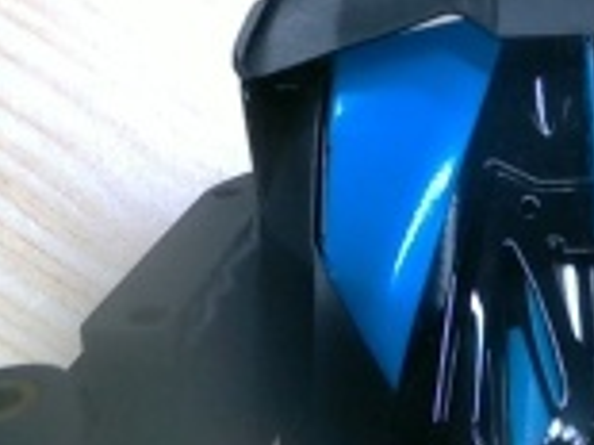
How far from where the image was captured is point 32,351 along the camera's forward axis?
0.444 ft

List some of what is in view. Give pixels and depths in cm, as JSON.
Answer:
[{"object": "blue-and-black toy car", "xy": [592, 270], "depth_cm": 7.1}]

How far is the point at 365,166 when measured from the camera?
0.250ft

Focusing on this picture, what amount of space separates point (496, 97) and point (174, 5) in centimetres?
8.8

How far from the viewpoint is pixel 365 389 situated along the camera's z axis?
0.248 ft

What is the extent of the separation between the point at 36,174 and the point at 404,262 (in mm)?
86

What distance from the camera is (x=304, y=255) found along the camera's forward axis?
0.257 feet

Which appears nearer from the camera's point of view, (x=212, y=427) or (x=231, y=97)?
(x=212, y=427)

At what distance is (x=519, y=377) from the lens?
7.2 centimetres

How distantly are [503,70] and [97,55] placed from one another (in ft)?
0.303

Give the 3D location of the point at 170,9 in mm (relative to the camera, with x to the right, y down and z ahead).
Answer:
(-21, -36, 148)

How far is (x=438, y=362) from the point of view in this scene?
7.4 cm

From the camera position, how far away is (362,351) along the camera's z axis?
0.248ft

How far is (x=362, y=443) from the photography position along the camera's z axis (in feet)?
0.247

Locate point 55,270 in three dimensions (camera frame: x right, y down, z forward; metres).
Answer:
(-0.035, 0.007, 0.138)

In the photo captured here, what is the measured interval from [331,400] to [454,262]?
1.6cm

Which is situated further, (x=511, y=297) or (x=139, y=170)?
(x=139, y=170)
